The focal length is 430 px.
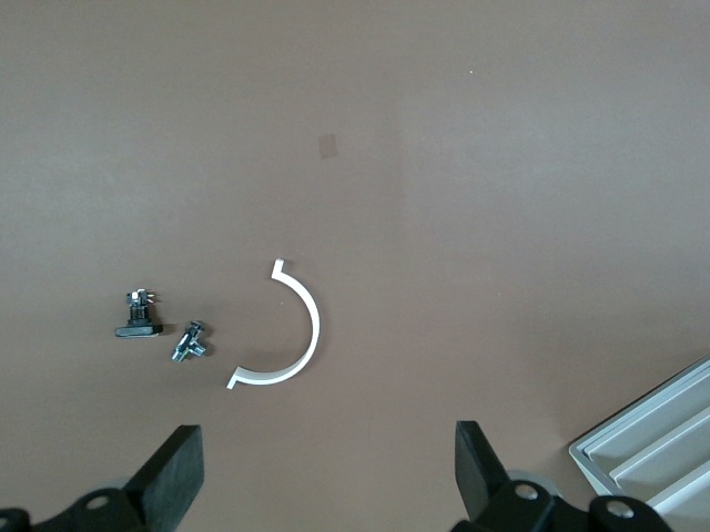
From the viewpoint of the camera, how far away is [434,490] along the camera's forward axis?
25.62 inches

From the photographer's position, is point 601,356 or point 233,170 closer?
point 233,170

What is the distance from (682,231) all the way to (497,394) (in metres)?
0.35

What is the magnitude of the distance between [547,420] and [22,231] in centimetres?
79.7

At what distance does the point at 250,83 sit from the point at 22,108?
30.2 cm

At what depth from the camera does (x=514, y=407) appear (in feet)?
2.09

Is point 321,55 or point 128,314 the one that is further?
point 128,314

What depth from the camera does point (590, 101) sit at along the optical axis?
1.910 feet

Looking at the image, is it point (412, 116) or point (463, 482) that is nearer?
point (463, 482)

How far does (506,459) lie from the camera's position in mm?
647

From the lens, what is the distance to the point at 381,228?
0.60m

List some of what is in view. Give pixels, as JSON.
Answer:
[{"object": "half-ring", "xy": [315, 324]}]

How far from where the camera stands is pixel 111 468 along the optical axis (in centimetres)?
63.2

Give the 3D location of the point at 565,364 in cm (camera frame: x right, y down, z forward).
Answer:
(30.4, 13.7, 63.0)

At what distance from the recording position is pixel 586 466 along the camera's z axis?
592 mm

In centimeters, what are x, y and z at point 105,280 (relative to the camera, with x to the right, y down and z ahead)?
(-35.3, 1.4, 59.6)

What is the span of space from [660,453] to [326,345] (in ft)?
1.50

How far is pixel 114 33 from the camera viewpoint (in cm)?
55.5
